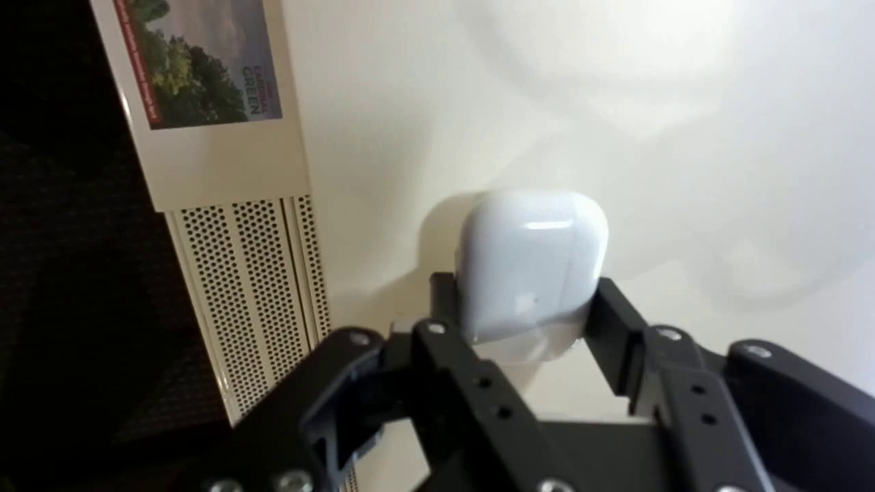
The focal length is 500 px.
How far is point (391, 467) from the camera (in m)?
0.21
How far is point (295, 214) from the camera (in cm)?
33.8
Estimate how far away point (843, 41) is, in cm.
15.9
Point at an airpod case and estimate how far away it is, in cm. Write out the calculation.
Location: (531, 267)
Edge pixels: (454, 278), (599, 278)
Apparent size = 599 - 454 = 145 px
Physical size: about 4.4 cm
Depth = focal length * physical size / apparent size = 500 * 4.4 / 145 = 15.2 cm
